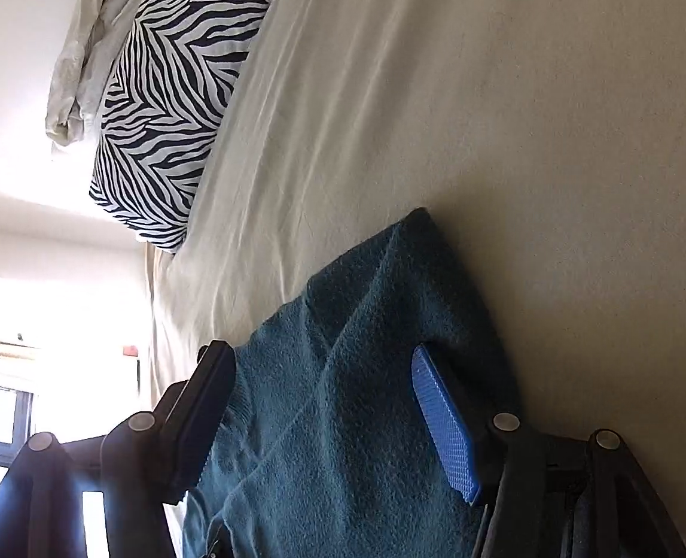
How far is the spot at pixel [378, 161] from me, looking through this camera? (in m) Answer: 0.155 meters, roughly.
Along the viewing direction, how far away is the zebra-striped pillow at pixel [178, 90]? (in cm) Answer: The depth is 47.6 centimeters.
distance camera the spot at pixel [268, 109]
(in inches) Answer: Depth: 11.6 inches.
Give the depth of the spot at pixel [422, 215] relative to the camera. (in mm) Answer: Roughly 126 millimeters.
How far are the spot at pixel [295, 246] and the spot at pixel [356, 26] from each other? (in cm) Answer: roughly 13.8 centimeters
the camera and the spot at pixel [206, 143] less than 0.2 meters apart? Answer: nope
